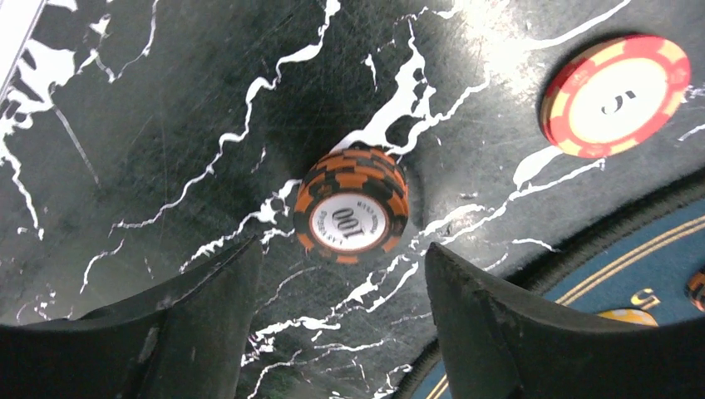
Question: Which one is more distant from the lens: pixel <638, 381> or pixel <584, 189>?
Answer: pixel <584, 189>

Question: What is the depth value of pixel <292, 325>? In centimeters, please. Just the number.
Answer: 20.1

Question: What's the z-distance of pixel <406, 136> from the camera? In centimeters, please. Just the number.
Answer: 12.8

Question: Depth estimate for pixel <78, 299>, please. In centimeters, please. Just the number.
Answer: 18.9

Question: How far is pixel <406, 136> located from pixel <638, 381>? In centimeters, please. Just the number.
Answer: 9.6

